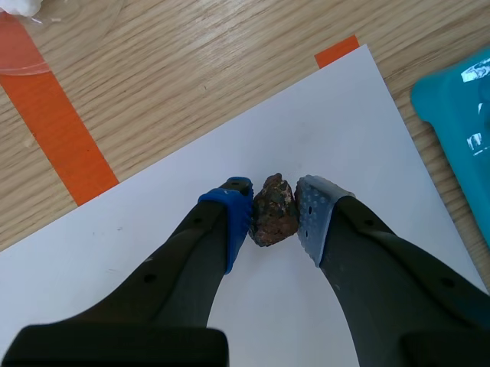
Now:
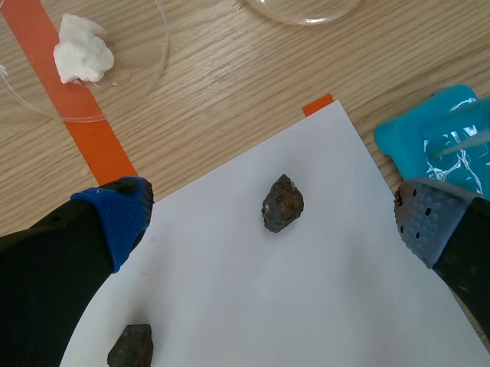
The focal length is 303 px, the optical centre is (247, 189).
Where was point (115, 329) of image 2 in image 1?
hidden
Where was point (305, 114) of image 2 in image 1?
[319, 64]
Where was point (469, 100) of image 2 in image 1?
out of view
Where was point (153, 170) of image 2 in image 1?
[117, 141]
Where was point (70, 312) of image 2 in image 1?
on the gripper
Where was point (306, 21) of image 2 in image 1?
out of view
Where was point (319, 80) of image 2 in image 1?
[341, 16]
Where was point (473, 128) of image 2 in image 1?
out of view
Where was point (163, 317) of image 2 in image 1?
hidden
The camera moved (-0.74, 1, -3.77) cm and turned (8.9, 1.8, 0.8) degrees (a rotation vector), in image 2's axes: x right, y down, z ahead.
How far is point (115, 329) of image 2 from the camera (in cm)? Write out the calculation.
Same point in image 1: hidden, so can't triangulate
Depth by eye ≈ 15.3 cm
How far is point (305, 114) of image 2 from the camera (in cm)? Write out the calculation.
Same point in image 1: (319, 64)
Lens distortion: small
Without the rotation = (319, 64) rotated by (-8.9, -1.8, -0.8) degrees = (304, 116)
Shift in y = 116 − 114 = 2 px, too small to triangulate
Depth by eye ≈ 17.0 cm
